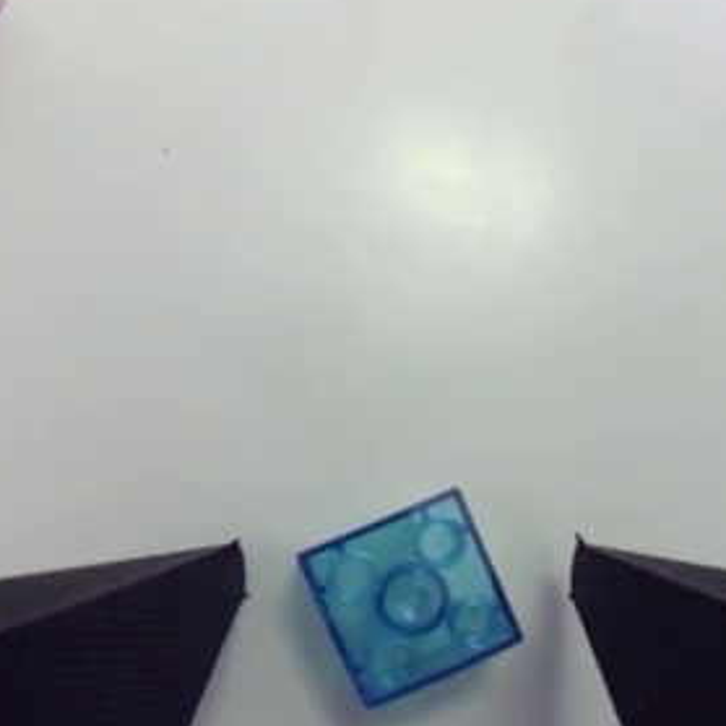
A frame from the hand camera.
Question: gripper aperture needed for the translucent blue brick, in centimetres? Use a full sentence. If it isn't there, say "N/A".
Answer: For the translucent blue brick, the width is 3.1 cm.

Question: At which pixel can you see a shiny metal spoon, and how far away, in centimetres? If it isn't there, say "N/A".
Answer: N/A

